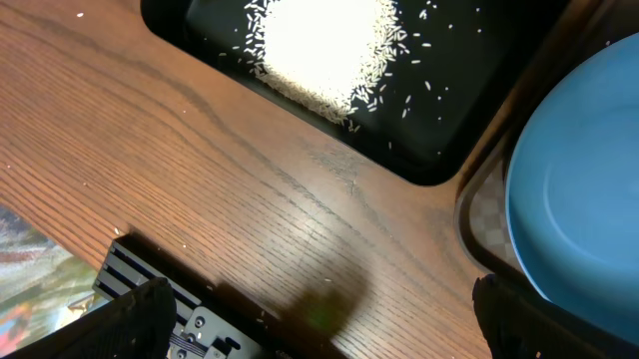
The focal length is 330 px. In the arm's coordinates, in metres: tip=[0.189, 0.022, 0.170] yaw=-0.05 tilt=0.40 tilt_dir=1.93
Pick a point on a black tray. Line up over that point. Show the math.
Black tray: at (473, 61)
Spot straight below the gripper: (356, 200)
Error right in the image ≈ 0.087 m
Error up in the image ≈ 0.110 m
Image right, in the arm's axes = (cos(yaw), sin(yaw)) = (cos(-0.05), sin(-0.05)) = (0.999, -0.050)
Image up, in the arm's axes = (-sin(yaw), cos(yaw)) = (0.050, 0.999)
Move = error right × image right + error up × image up = 0.087 × (0.999, -0.050) + 0.110 × (0.050, 0.999) = (0.092, 0.106) m
Goal = tip + move = (0.189, 0.022) + (0.092, 0.106) = (0.281, 0.128) m
Distance to move = √(0.092² + 0.106²) = 0.140 m
Lined up before moving (within 0.02 m)? 0.140 ≥ 0.02, so no
